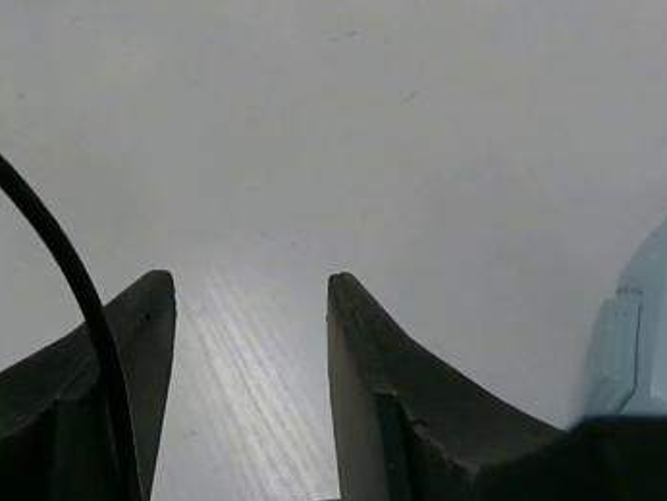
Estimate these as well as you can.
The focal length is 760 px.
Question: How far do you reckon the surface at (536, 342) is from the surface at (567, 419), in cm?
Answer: Approximately 3.8 cm

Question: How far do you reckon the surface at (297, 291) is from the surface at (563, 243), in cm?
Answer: Approximately 13.7 cm

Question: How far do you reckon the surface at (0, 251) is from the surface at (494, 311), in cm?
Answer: Approximately 26.5 cm

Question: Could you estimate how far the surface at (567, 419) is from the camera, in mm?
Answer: Approximately 351 mm

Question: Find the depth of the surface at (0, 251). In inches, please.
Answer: Approximately 16.1 in

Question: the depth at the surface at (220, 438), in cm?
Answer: Approximately 35.3 cm

